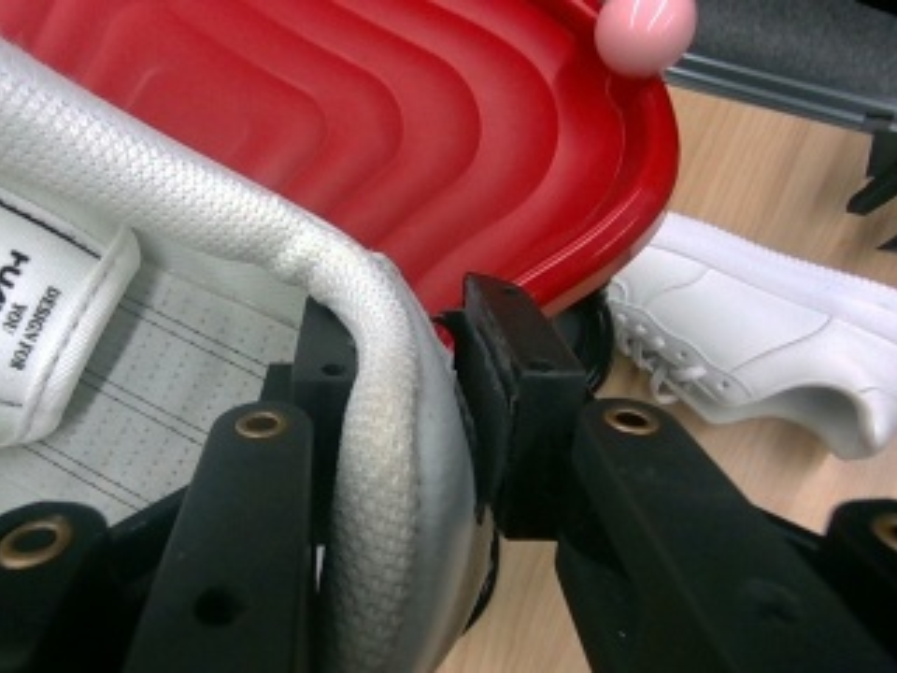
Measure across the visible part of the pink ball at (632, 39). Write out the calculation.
True span ≈ 3.0 cm
Endpoints: (595, 39), (690, 39)
Span in pixels = 690 − 595 = 95 px
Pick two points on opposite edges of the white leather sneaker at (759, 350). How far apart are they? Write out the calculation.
True span ≈ 11.5 cm
Endpoints: (736, 419), (791, 259)
Span in pixels = √((791 − 736)² + (419 − 259)²) = 169 px
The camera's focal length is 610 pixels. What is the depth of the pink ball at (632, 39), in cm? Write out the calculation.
Distance from the camera = focal length × true span ÷ span in pixels = 610 × 3.0 ÷ 95 = 19.3 cm
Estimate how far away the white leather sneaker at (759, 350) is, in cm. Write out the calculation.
Distance from the camera = focal length × true span ÷ span in pixels = 610 × 11.5 ÷ 169 = 41.5 cm
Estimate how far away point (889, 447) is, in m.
0.429
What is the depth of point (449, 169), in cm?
21.8
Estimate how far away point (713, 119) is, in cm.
54.0
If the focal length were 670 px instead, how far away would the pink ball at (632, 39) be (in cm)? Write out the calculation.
Distance from the camera = focal length × true span ÷ span in pixels = 670 × 3.0 ÷ 95 = 21.2 cm
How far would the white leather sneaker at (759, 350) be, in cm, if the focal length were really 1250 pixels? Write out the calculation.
Distance from the camera = focal length × true span ÷ span in pixels = 1250 × 11.5 ÷ 169 = 85.1 cm
